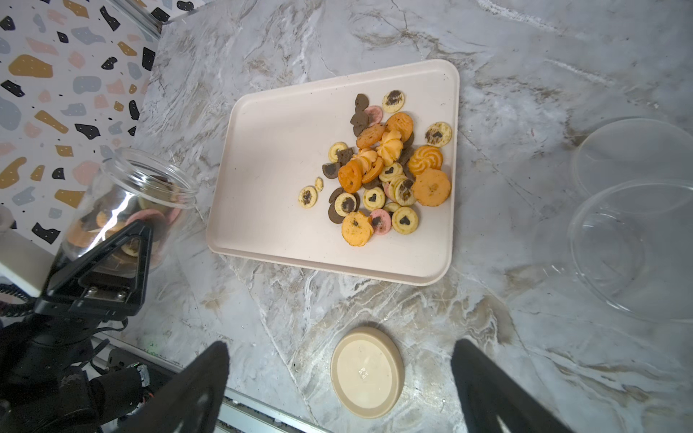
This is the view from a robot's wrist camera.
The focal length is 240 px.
Q1. The distance from the gripper fingertips to the jar at pixel (138, 188) is what? Answer in centimetres.
A1. About 23.7 cm

Q2. The distance from the gripper fingertips to the round beige lid at pixel (366, 368) is what? Answer in centimetres.
A2. About 20.3 cm

